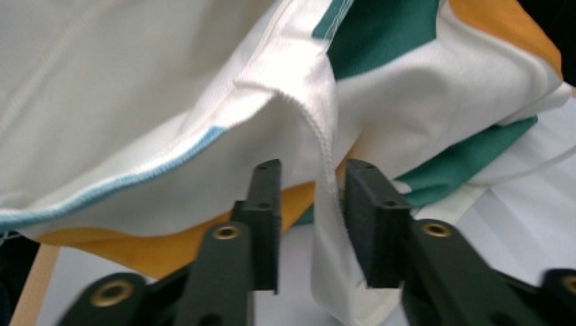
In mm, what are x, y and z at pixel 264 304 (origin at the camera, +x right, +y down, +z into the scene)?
(-14, 85, 175)

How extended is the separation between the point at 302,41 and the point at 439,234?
7.3 centimetres

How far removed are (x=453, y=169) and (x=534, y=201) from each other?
74 millimetres

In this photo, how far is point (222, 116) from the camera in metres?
0.083

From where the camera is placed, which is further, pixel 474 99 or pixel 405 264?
pixel 474 99

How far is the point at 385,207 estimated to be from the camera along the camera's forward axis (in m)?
0.071

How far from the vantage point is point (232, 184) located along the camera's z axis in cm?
12.8

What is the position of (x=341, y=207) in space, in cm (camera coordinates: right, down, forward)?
(1.8, 1.5, 9.8)

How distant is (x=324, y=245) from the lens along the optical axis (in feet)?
0.321

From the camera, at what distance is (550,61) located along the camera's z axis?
0.602ft

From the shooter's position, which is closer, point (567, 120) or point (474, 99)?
point (474, 99)

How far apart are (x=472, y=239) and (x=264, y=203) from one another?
18.9 centimetres

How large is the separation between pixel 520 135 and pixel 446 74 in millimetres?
196

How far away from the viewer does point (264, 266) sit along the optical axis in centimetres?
7.5

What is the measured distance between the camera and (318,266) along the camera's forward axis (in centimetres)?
11.0

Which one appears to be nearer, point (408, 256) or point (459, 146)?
point (408, 256)

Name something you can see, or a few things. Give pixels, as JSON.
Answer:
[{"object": "bag", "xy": [170, 87]}]

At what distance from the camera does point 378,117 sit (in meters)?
0.143
